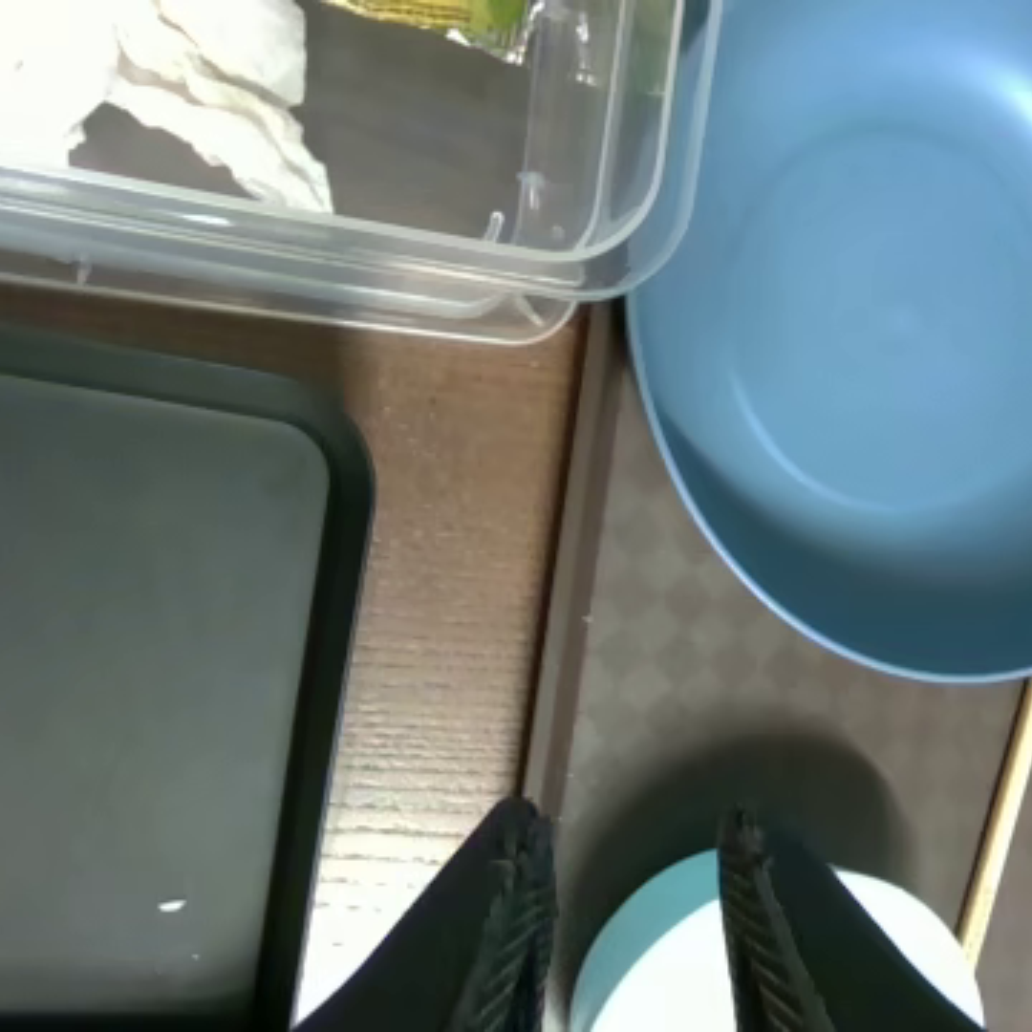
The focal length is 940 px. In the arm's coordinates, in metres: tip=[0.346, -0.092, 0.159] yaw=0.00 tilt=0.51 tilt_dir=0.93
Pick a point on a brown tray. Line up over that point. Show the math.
Brown tray: pixel (706, 715)
Where the gripper would land: (428, 609)
Offset right in the image ≈ 0.081 m
Offset up in the image ≈ -0.035 m
Image right, in the arm's axes = (cos(yaw), sin(yaw)) = (cos(0.00), sin(0.00)) = (1.000, 0.000)
Image up, in the arm's axes = (-sin(yaw), cos(yaw)) = (0.000, 1.000)
Move = offset right × image right + offset up × image up = 0.081 × (1.000, 0.000) + (-0.035) × (0.000, 1.000) = (0.081, -0.035) m
New position = tip + move = (0.346, -0.092) + (0.081, -0.035) = (0.427, -0.127) m
Length of the move = √(0.081² + (-0.035)²) = 0.088 m
Lined up before moving (within 0.02 m)? 0.088 ≥ 0.02, so no
